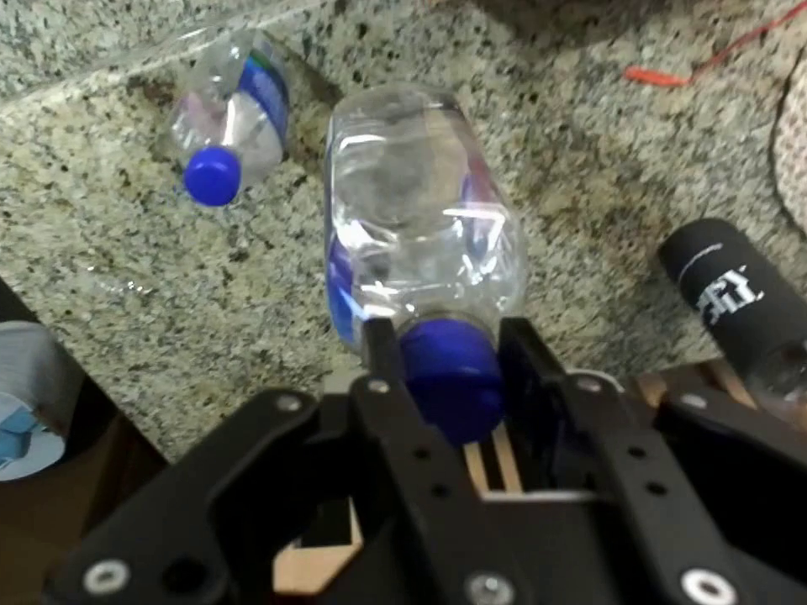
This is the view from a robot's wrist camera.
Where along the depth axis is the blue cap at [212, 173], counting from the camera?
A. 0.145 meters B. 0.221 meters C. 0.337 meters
C.

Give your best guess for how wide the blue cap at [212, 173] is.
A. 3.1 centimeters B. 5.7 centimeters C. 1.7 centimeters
A.

